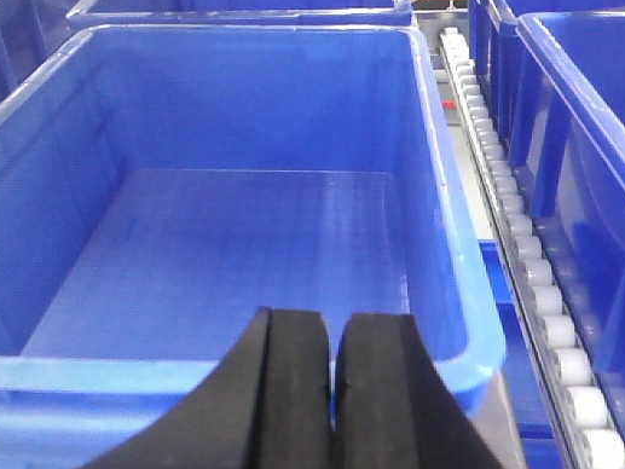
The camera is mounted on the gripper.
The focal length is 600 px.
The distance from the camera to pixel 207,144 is 0.634 m.
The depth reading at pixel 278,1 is 0.998 m.
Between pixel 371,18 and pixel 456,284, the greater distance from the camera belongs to pixel 371,18.
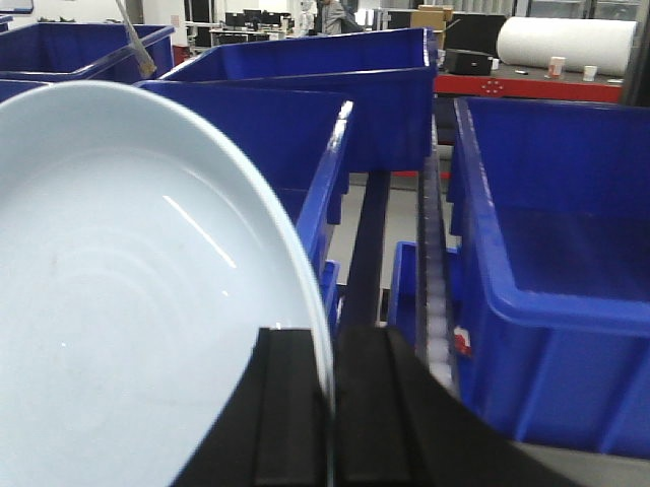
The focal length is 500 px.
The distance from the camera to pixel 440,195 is 0.850 m.
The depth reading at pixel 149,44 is 1.109 m.
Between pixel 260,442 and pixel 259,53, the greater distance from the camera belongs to pixel 259,53.
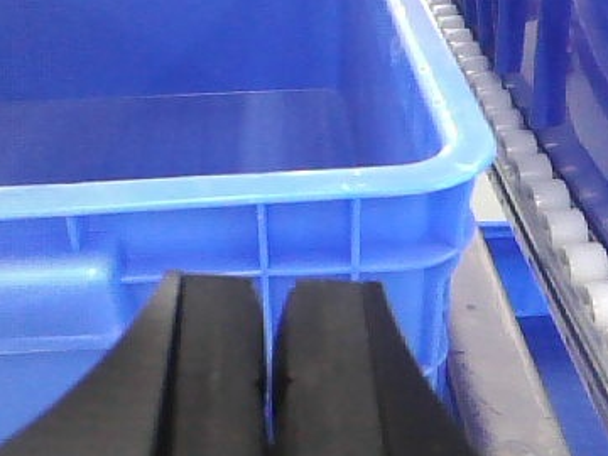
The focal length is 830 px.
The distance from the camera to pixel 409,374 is 0.098 m.
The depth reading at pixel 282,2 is 0.611 m.
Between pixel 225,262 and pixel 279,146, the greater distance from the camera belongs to pixel 279,146.
